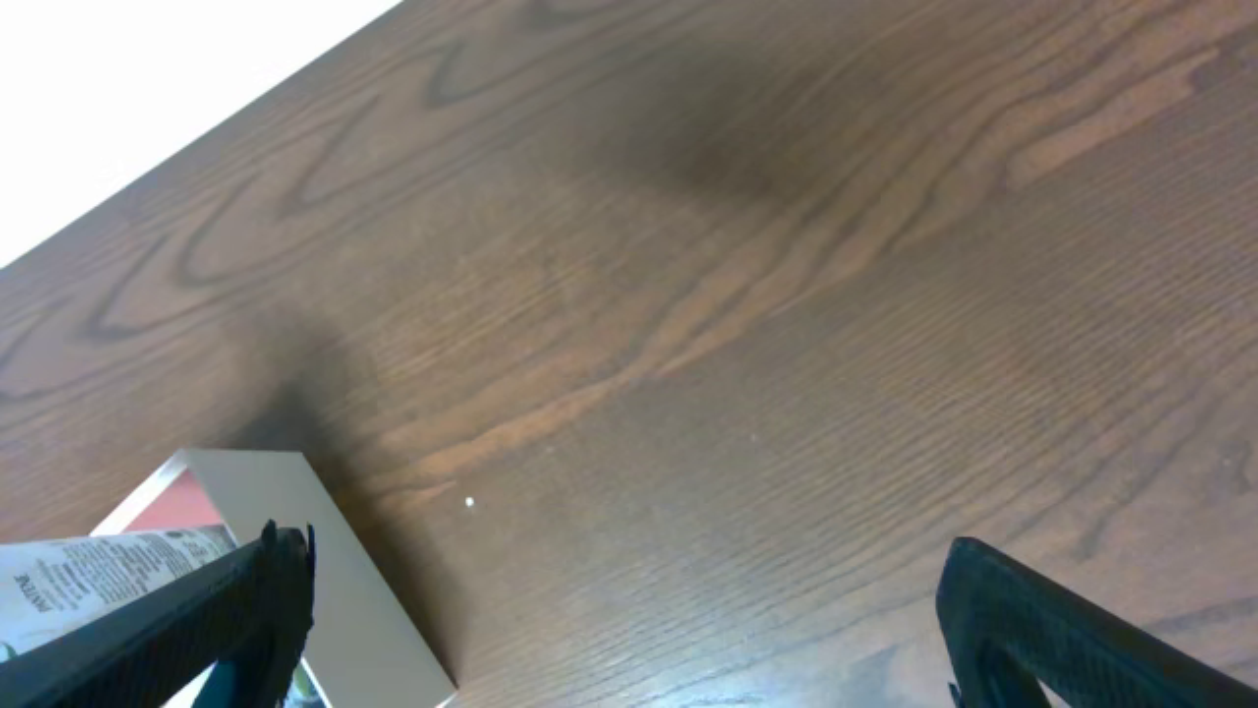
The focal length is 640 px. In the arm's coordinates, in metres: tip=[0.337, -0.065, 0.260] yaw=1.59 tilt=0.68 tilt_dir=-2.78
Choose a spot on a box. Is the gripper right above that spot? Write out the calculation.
Box: pixel (368, 661)
Spot straight below the gripper: (755, 512)
Gap right in the image ≈ -0.202 m
Gap up in the image ≈ -0.079 m
Image right, in the arm's axes = (cos(yaw), sin(yaw)) = (cos(1.59), sin(1.59)) = (-0.019, 1.000)
Image up, in the arm's axes = (-sin(yaw), cos(yaw)) = (-1.000, -0.019)
Move = gap right · image right + gap up · image up = -0.202 · (-0.019, 1.000) + (-0.079) · (-1.000, -0.019) = (0.083, -0.200) m
Target = tip + move = (0.337, -0.065) + (0.083, -0.200) = (0.420, -0.265) m
Distance to move = √(0.083² + (-0.200)²) = 0.217 m
Lined up (within 0.02 m)? 0.217 ≥ 0.02, so no
